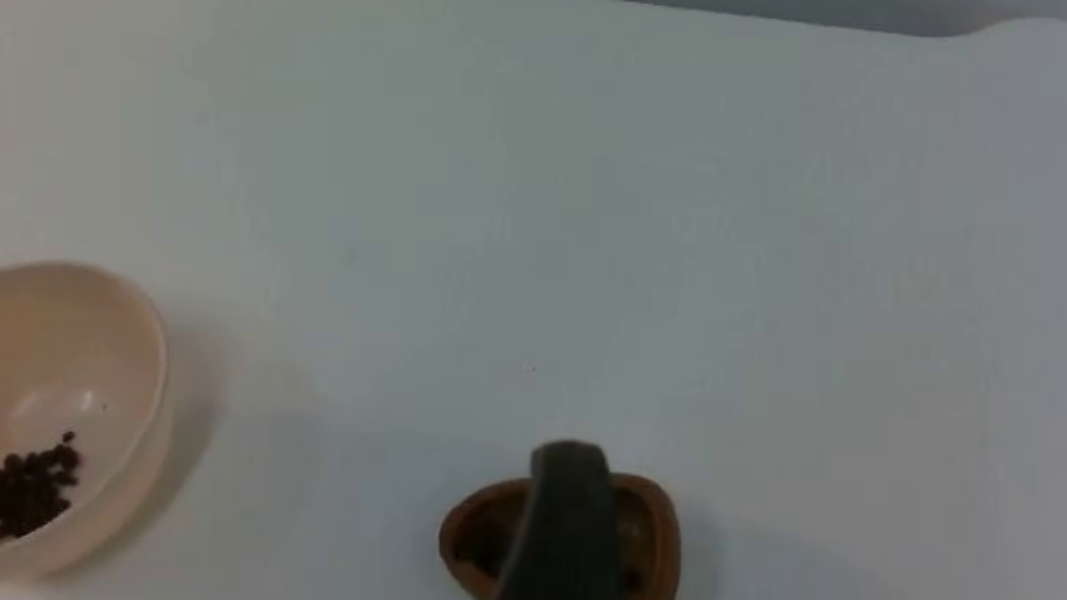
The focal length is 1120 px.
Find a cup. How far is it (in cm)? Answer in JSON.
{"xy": [641, 541], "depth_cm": 44.1}
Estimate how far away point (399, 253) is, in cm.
57.7
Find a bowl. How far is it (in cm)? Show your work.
Position in the image: (24, 408)
Opposite edges: (29, 264), (29, 580)
Apparent size = 580 - 264 = 316 px
Real size ≈ 14.2 cm
Distance from the camera = focal length · real size / apparent size = 1120 · 14.2 / 316 = 50.3 cm
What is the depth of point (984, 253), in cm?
52.6
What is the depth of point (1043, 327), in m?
0.496
